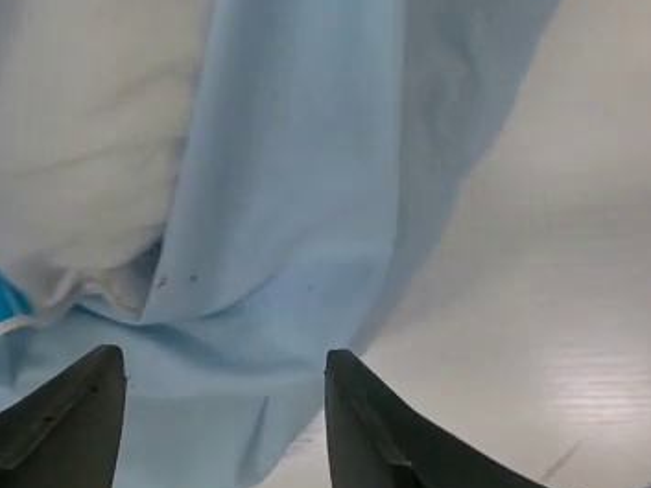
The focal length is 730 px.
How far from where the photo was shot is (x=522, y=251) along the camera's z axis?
0.324m

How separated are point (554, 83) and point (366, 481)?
0.823ft

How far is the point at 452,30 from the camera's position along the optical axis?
0.312 meters

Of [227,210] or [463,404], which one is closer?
[227,210]

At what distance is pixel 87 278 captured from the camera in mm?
240

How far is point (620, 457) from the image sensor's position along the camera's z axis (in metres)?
0.333

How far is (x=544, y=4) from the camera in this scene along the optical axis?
307 millimetres

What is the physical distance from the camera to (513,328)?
1.081 feet

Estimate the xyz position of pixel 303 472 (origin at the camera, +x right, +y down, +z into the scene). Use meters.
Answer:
(-0.011, 0.112, 0.350)

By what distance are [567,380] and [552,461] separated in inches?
1.55

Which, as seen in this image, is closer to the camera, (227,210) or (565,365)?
(227,210)

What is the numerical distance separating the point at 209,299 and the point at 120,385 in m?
0.110

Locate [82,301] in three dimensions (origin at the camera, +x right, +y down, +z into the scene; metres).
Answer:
(-0.085, 0.020, 0.246)

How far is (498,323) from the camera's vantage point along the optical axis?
330 millimetres

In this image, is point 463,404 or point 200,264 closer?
point 200,264

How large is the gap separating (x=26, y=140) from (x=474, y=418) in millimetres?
230

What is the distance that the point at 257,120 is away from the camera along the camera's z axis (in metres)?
0.228
